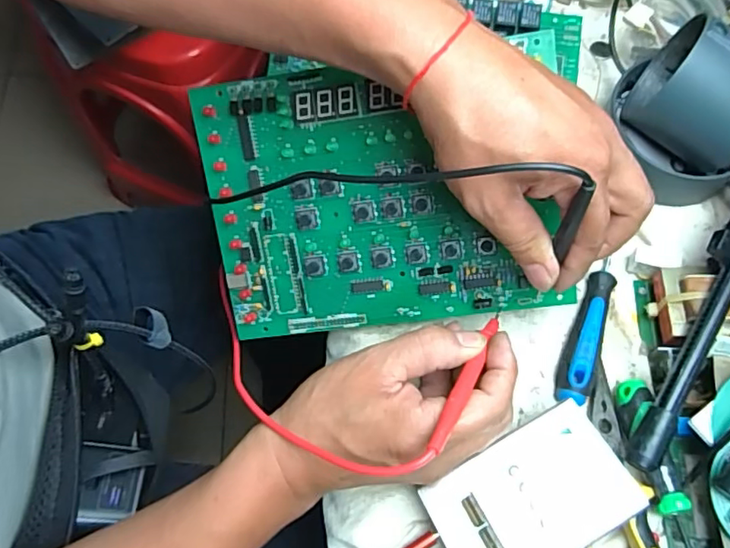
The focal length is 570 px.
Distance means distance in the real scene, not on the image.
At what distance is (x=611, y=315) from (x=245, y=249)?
0.806 feet

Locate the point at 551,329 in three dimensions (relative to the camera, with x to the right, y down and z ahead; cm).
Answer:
(12.6, 3.7, 37.1)

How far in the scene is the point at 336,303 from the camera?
14.43 inches

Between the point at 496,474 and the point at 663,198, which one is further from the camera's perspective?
the point at 663,198

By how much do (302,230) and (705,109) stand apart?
0.268m

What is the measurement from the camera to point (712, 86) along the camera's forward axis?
0.336 meters

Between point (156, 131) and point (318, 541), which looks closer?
point (318, 541)

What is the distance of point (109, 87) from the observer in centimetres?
78.8

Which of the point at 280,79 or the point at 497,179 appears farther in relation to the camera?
the point at 280,79

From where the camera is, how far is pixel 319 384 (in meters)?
0.307

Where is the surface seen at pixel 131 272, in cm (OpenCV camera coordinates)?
(-21.3, -0.2, 54.3)

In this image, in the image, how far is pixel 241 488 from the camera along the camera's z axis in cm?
30.0

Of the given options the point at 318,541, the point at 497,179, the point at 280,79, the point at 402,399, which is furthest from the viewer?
the point at 318,541

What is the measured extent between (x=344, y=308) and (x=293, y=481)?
4.34 inches

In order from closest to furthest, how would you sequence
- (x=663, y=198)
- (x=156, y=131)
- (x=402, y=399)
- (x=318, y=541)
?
(x=402, y=399), (x=663, y=198), (x=318, y=541), (x=156, y=131)

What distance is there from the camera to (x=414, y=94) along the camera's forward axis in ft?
0.838

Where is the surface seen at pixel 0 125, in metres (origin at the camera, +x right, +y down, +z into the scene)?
(-0.759, -0.313, 1.258)

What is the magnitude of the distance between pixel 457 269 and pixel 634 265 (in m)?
0.137

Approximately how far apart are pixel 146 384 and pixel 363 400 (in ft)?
0.713

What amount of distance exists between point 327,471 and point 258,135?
0.200 metres

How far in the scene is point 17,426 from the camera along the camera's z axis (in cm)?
34.6

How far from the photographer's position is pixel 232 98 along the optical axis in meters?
0.349

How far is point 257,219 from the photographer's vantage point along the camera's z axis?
36.4 cm
